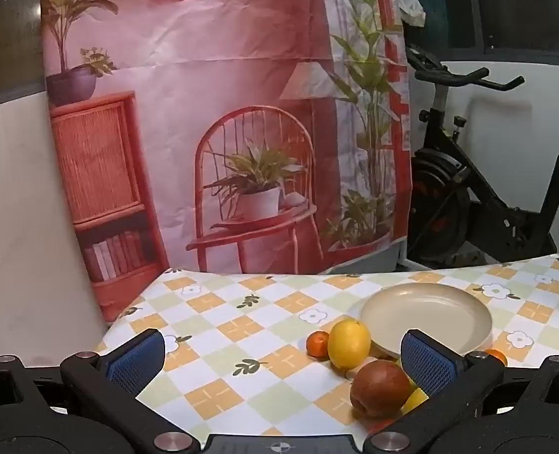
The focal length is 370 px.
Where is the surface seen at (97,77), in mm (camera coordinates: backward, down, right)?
(-749, -362, -431)

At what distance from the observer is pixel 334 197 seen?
4.158ft

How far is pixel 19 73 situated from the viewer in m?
0.892

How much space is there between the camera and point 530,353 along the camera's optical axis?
396 millimetres

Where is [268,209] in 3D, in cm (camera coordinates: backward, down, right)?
(-112.3, -5.3, -3.2)

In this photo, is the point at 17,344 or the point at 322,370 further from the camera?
the point at 17,344

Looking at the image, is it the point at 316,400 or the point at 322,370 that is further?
the point at 322,370

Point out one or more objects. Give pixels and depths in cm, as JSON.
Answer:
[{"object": "lemon", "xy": [349, 343], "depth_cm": 42.5}, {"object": "red apple", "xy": [380, 389], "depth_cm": 32.9}]

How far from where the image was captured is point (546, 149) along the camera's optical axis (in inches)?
48.14

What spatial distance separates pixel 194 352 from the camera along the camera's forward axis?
0.496 metres

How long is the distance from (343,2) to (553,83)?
3.005 ft

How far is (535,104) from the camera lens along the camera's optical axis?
1216 millimetres

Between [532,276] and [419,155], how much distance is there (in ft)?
3.287

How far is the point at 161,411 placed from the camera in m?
0.386

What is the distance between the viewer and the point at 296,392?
0.409 metres

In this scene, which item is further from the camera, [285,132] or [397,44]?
[397,44]

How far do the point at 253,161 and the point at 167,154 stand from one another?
0.852 ft

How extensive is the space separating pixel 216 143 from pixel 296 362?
2.236 feet
